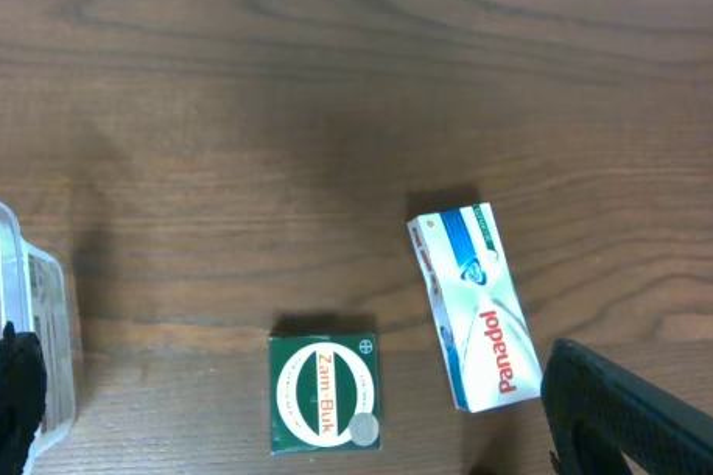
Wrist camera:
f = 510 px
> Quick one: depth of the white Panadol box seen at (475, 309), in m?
0.302 meters.
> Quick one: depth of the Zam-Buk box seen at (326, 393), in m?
0.286 meters.
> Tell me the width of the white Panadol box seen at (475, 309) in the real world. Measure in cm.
5.1 centimeters.
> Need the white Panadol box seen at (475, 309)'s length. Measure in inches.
4.7 inches.
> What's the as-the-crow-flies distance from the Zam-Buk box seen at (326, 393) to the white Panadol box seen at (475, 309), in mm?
102 millimeters.
